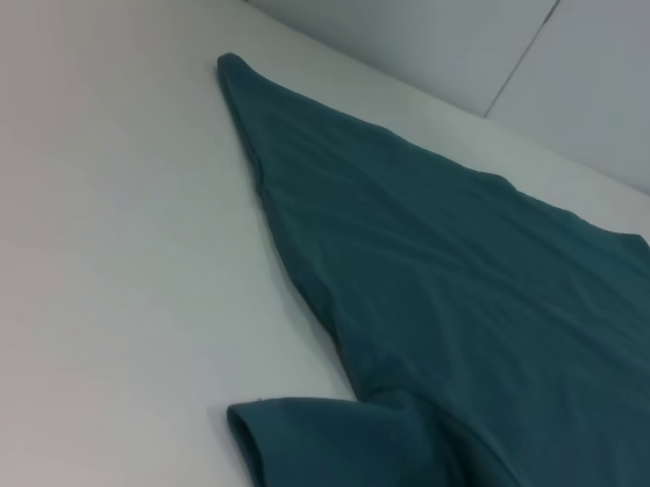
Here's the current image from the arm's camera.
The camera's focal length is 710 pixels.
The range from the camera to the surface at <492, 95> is 106.5 cm.
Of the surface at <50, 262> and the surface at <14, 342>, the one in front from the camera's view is the surface at <14, 342>.
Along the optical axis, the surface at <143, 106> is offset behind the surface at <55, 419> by 24.9 cm.
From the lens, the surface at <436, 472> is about 28.9 cm away.
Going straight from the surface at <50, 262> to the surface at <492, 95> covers 88.9 cm.
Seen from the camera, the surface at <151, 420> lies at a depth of 23.9 cm.
